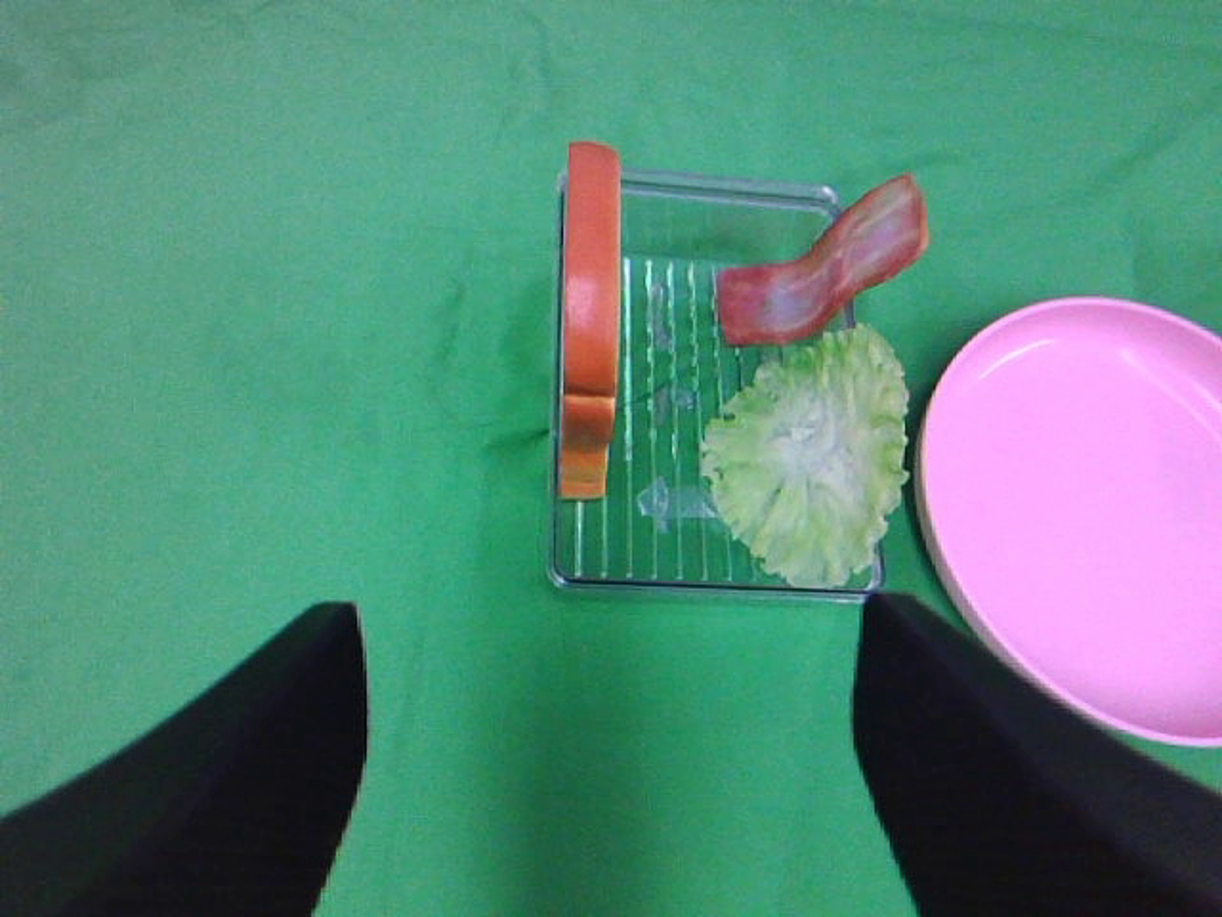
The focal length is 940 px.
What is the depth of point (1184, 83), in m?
0.583
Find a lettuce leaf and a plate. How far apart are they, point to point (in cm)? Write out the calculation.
Lettuce leaf: at (804, 449), depth ≈ 42.7 cm
Plate: at (1072, 444), depth ≈ 46.0 cm
Difference across the image ≈ 13.6 cm
Depth difference = 46.0 − 42.7 = 3.3 cm
Distance = √(difference across the image² + depth difference²) = √(13.6² + 3.3²) = 14.0 cm
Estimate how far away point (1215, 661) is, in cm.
42.7
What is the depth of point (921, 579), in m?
0.430
